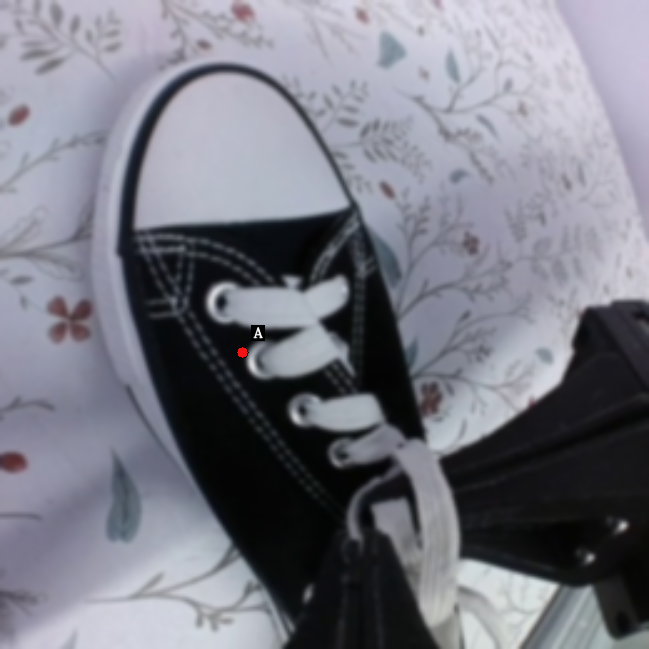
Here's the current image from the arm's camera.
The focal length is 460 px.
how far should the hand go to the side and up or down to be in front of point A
28 mm left; 35 mm up.
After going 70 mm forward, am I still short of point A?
No.
